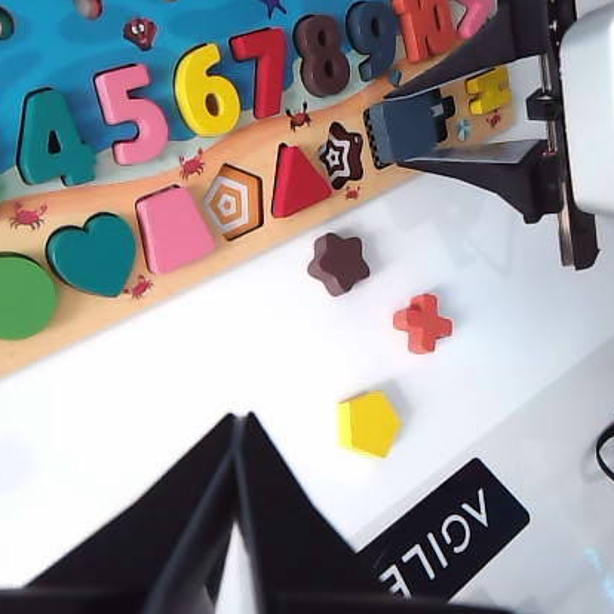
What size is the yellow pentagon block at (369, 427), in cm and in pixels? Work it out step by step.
True size ≈ 3.0 cm
Edges: (369, 392), (369, 453)
Size in pixels = 453 - 392 = 61 px
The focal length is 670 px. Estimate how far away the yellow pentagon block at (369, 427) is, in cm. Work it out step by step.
Distance from the camera = focal length * true size / size in pixels = 670 * 3.0 / 61 = 33.0 cm
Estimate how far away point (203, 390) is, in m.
0.302
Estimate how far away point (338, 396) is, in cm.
33.7
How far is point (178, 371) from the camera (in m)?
0.298
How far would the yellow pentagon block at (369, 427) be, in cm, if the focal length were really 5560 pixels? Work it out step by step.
Distance from the camera = focal length * true size / size in pixels = 5560 * 3.0 / 61 = 273.4 cm
